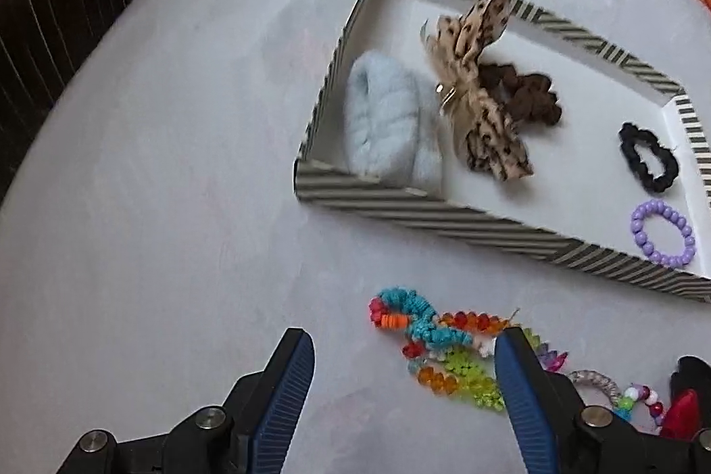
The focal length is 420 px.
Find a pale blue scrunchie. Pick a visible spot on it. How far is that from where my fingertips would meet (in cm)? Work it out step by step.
Where the fingertips would meet: pixel (404, 337), depth: about 13.1 cm
Pale blue scrunchie: pixel (386, 128), depth: about 19.9 cm
Forward = object depth - fingertip depth = 19.9 - 13.1 = 6.8 cm
Right of the fingertips: about -0.9 cm
Down from the fingertips: about -8.4 cm
Straight-line distance = sqrt(forward^2 + right^2 + down^2) = sqrt(6.8^2 + (-0.9)^2 + (-8.4)^2) = 10.8 cm
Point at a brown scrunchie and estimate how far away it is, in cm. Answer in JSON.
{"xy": [531, 91], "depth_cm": 26.4}
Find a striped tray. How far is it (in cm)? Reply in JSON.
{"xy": [474, 226], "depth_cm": 20.9}
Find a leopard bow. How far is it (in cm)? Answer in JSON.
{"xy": [474, 81], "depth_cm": 26.0}
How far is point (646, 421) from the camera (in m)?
0.21
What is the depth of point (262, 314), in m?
0.18
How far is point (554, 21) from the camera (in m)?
0.32
